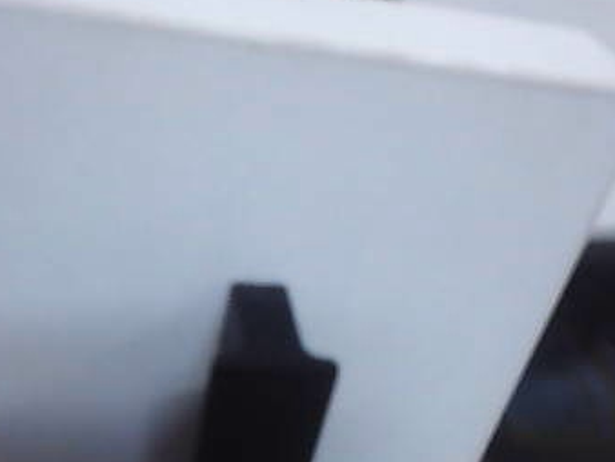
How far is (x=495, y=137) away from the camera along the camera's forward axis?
0.088 metres

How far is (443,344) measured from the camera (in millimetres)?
104

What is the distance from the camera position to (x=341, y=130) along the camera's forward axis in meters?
0.085

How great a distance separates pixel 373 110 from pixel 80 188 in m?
0.031

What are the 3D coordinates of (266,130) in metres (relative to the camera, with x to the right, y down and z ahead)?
(-0.004, -0.010, 0.084)

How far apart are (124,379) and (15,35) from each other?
4.2 cm

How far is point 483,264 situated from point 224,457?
3.8 cm

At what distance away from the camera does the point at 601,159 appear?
9.2cm

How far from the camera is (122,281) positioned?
0.296 ft

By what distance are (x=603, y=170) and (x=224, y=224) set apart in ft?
0.139

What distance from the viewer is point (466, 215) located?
0.093 metres

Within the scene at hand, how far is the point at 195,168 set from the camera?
0.085 meters

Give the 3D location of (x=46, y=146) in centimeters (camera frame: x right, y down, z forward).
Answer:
(-2.5, -0.8, 8.0)

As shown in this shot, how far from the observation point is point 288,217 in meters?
0.090

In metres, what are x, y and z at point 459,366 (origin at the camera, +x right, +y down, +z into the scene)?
(0.020, 0.018, 0.107)

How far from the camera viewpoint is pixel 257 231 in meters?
0.090

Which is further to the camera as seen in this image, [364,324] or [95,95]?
[364,324]

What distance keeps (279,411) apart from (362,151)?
0.093 ft

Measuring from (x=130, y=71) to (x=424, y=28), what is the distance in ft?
0.106
